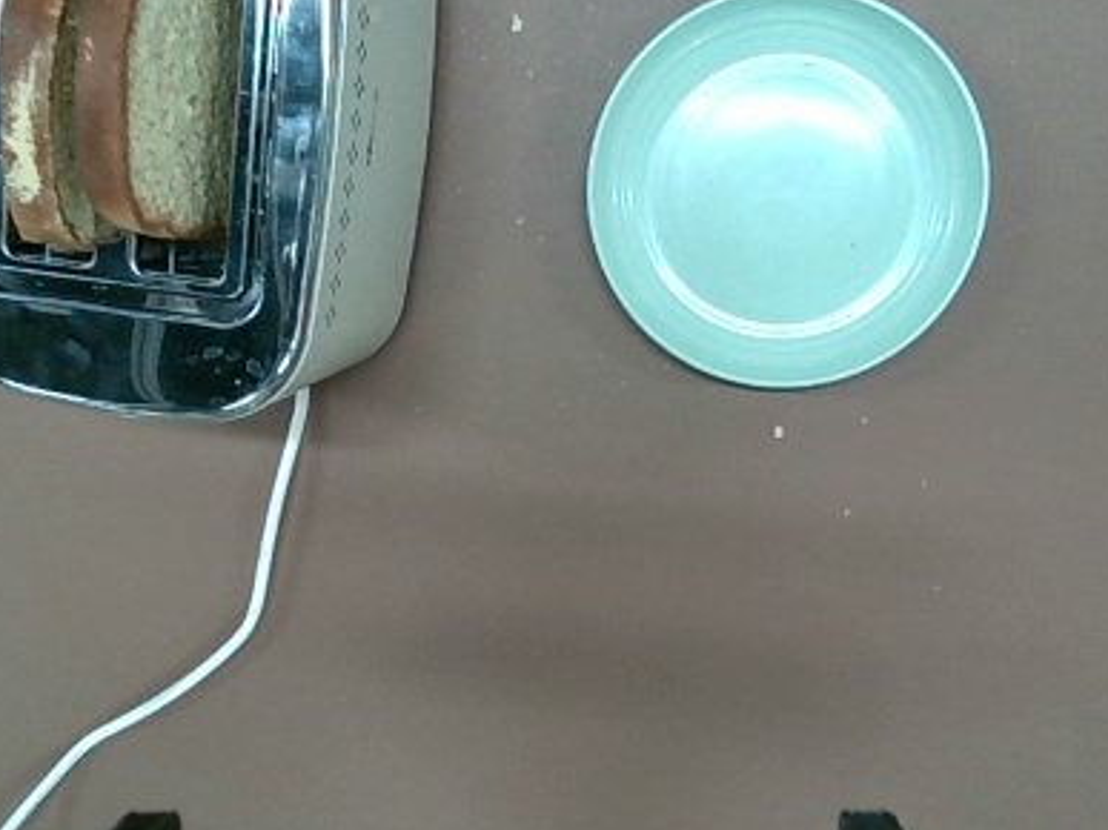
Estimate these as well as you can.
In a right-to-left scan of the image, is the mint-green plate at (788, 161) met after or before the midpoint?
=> before
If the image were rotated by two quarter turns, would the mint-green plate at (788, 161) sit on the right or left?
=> left
